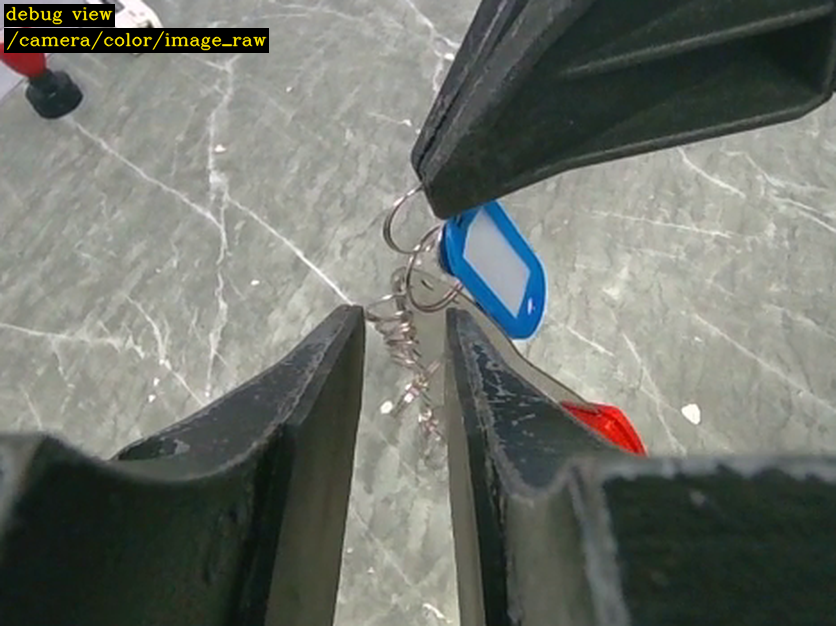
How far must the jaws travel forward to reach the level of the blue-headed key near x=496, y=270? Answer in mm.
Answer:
20 mm.
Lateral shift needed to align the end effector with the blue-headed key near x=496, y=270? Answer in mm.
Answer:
Right: 14 mm.
